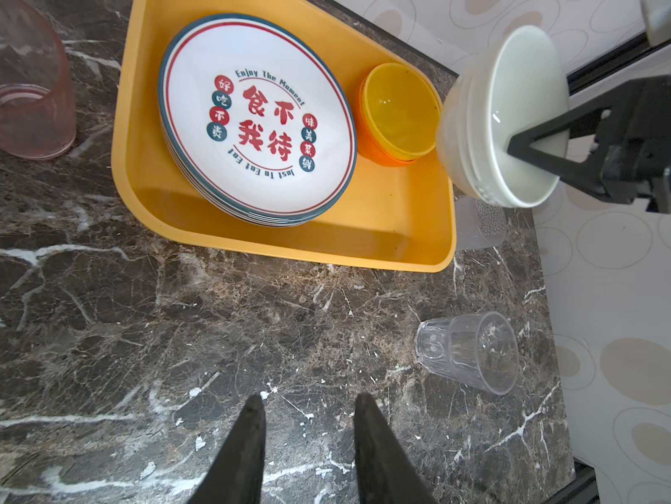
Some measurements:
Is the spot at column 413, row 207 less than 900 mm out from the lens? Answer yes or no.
yes

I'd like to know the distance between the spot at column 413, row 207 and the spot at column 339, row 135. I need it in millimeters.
150 mm

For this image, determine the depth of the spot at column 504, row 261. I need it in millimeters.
554 mm

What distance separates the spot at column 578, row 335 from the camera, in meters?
0.633 m

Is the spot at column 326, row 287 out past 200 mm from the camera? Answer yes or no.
yes

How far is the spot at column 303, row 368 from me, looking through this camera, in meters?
0.296 m

